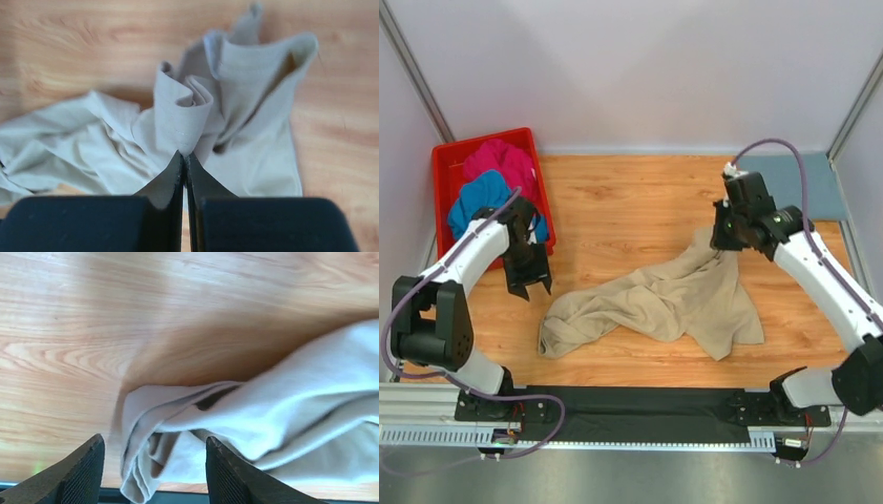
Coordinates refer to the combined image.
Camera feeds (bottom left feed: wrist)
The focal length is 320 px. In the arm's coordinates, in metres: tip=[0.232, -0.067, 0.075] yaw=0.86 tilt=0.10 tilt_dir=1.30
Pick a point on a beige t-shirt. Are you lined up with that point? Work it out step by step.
Beige t-shirt: at (151, 455)
Spot straight below the gripper: (145, 354)
Offset right in the image ≈ 0.001 m
Offset up in the image ≈ -0.070 m
Image right, in the arm's axes = (cos(yaw), sin(yaw)) = (cos(0.86), sin(0.86)) = (0.652, 0.758)
Image up, in the arm's axes = (-sin(yaw), cos(yaw)) = (-0.758, 0.652)
Move = offset right × image right + offset up × image up = 0.001 × (0.652, 0.758) + (-0.070) × (-0.758, 0.652) = (0.054, -0.045) m
New position = tip + move = (0.232, -0.067) + (0.054, -0.045) = (0.286, -0.112) m
Distance to move = √(0.054² + (-0.045)²) = 0.070 m
Lined up (within 0.02 m)? 0.070 ≥ 0.02, so no
